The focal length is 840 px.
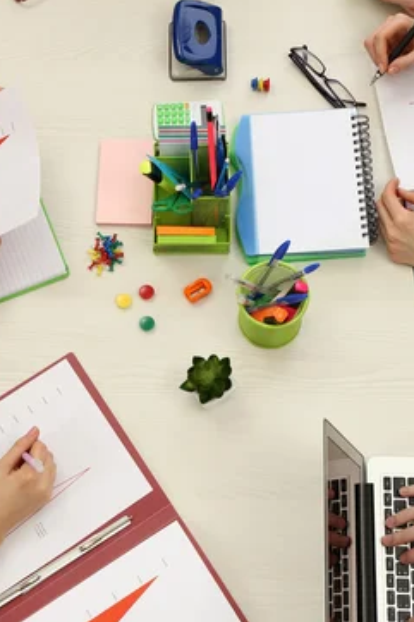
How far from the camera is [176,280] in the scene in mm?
1043

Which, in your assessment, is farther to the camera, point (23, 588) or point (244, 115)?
point (244, 115)

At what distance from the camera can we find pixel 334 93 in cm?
113

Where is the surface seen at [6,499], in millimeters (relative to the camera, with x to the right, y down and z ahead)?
(-215, 201, 915)

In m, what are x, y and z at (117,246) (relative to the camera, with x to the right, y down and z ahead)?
(-0.11, -0.08, 1.05)

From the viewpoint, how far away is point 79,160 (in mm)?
1103

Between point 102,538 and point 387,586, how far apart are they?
312 millimetres

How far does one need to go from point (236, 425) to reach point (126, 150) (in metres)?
0.39

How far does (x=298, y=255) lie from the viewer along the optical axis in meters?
1.04

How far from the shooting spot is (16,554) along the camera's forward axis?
94cm

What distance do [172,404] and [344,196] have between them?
13.3 inches

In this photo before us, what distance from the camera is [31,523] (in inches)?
37.3

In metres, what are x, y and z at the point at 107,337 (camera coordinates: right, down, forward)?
(-0.12, 0.03, 1.02)

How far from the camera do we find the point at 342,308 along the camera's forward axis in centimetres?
103

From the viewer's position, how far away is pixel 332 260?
106 centimetres

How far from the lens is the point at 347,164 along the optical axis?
1072 mm

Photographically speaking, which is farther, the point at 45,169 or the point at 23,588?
the point at 45,169

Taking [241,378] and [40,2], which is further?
[40,2]

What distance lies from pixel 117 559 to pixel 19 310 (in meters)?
0.32

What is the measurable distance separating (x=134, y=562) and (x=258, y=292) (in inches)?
12.8

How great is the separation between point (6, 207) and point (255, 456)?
42 cm
